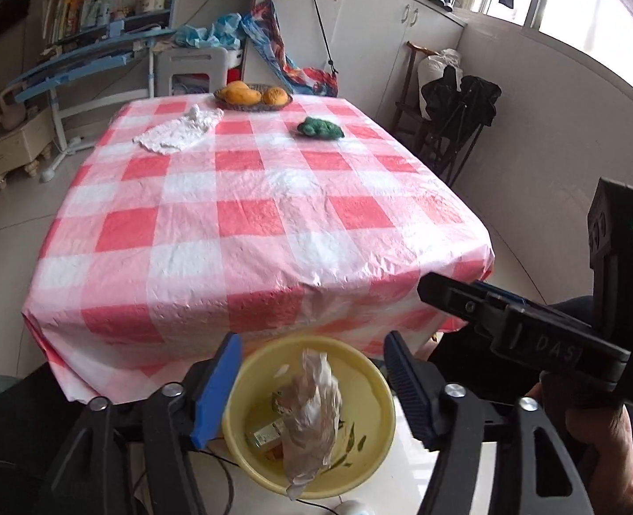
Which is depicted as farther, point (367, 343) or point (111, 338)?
point (367, 343)

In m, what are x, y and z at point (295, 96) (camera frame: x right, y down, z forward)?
(-0.045, -0.355, 0.522)

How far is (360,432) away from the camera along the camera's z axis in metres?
0.354

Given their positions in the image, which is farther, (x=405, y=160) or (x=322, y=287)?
(x=405, y=160)

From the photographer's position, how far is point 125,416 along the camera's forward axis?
60 mm

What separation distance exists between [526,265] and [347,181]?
1.264 meters

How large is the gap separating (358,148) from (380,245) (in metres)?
0.212

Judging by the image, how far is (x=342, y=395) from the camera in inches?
16.67

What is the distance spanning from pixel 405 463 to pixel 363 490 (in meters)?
0.115

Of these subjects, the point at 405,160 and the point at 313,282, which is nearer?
the point at 313,282

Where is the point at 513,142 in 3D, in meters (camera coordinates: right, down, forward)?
(0.994, -0.587, 1.018)

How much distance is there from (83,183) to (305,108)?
407mm

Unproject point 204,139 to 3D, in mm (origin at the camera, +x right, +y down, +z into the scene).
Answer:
(-150, -161, 323)

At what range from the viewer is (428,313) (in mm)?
352

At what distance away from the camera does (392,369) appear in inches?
4.09

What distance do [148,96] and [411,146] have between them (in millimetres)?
1365

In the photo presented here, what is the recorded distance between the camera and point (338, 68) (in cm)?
114.7

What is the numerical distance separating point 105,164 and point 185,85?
1.071m

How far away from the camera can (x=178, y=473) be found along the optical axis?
0.133 ft

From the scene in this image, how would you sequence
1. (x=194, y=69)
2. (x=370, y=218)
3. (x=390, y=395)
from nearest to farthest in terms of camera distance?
(x=370, y=218) < (x=390, y=395) < (x=194, y=69)

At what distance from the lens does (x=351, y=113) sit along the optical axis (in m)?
0.503

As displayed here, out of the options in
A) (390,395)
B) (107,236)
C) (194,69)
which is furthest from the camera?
(194,69)

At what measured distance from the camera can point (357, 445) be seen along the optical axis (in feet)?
1.109
